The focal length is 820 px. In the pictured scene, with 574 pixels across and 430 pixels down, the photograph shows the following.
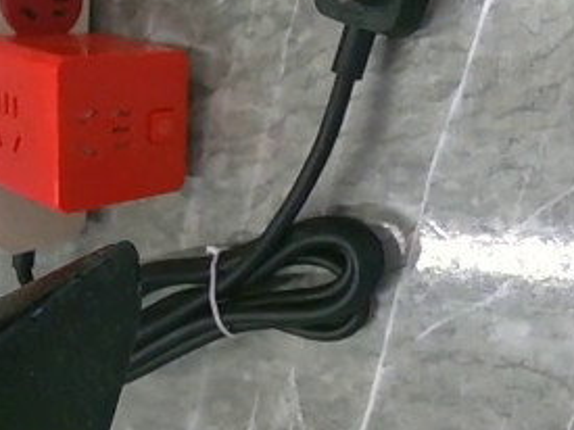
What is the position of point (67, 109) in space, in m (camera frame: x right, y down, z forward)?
(-0.078, -0.038, 0.305)

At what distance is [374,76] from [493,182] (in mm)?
59

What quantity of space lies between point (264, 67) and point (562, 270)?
0.139 meters

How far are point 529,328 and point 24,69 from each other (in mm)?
205

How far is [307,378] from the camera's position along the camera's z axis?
0.347 meters

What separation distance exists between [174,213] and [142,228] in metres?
0.023

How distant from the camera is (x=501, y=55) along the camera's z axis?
26.3 centimetres

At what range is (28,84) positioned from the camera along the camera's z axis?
12.32 inches

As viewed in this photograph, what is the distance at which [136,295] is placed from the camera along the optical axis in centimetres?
15.8

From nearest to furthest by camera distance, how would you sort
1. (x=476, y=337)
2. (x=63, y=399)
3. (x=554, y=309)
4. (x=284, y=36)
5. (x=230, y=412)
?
(x=63, y=399) < (x=554, y=309) < (x=476, y=337) < (x=284, y=36) < (x=230, y=412)

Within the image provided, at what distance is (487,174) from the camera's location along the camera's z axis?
10.86 inches

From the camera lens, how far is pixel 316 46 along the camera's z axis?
1.009 ft

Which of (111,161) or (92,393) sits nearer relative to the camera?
(92,393)

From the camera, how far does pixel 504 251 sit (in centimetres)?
27.8

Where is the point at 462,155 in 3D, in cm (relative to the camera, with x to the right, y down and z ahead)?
(6.1, -2.1, 28.0)

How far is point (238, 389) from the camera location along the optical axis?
1.223 feet

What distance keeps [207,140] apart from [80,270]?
0.221 meters

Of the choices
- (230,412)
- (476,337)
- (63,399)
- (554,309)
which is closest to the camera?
(63,399)

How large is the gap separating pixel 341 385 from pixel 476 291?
7.8 cm

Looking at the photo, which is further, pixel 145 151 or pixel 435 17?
pixel 145 151

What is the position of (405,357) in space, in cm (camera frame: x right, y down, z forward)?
(4.6, 5.4, 31.4)

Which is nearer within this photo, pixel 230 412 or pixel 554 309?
pixel 554 309

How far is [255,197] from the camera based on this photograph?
1.123ft
